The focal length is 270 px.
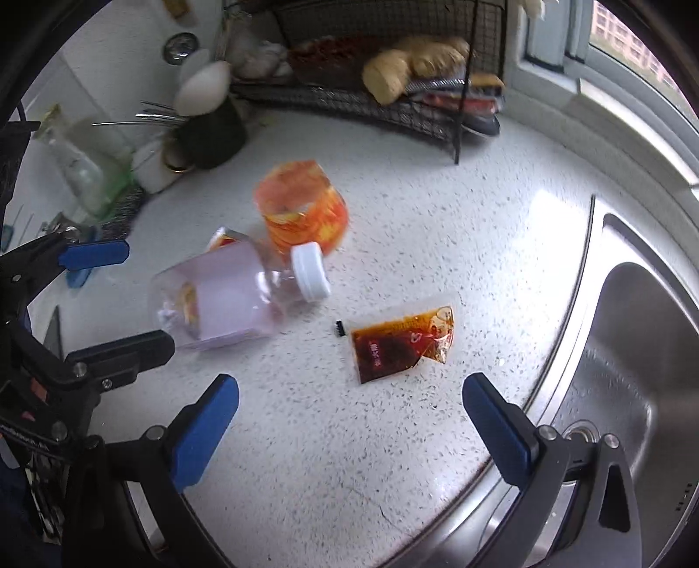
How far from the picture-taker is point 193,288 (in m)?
0.17

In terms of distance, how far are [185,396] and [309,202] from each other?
18.0 centimetres

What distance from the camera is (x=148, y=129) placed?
23.5 centimetres

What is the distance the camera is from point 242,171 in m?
0.27

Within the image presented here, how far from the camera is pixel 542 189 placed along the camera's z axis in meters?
0.19

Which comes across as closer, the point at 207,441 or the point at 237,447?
the point at 207,441

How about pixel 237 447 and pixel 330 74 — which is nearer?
pixel 237 447

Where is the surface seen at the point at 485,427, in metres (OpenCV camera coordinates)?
(0.050, 0.049, 0.082)

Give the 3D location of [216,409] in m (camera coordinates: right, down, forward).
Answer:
(-0.049, 0.042, 0.083)

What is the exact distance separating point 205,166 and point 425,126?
0.27 metres

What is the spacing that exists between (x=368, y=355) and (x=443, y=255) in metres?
0.09

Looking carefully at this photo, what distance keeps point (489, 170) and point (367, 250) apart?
0.15 meters

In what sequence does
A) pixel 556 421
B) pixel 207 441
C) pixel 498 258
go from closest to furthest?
pixel 207 441 < pixel 556 421 < pixel 498 258

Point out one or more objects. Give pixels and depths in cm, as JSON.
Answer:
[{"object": "dark sauce packet", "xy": [400, 344], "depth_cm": 15.8}]

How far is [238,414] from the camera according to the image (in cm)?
16.7

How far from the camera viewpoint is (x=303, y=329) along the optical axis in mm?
184

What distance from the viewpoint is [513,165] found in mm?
207

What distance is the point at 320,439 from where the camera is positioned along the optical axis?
15.4 cm
